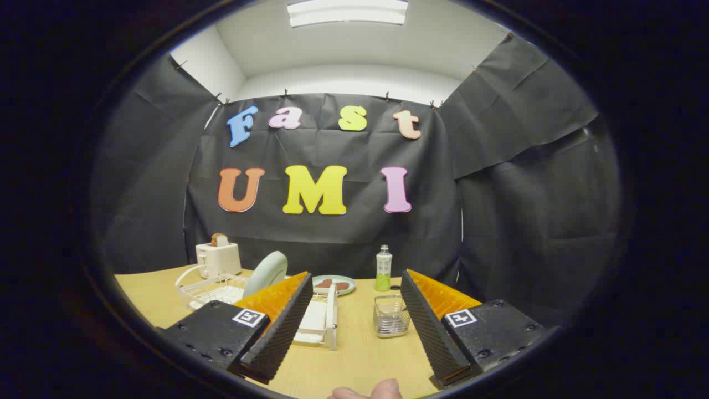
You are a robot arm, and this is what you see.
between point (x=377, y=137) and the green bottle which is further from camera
point (x=377, y=137)
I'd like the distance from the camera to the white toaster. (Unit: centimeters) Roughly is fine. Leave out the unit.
50
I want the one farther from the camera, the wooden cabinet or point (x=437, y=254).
not found
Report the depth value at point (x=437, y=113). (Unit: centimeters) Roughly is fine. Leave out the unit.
119
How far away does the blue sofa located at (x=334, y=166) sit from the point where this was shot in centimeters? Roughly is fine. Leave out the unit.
no blue sofa in view
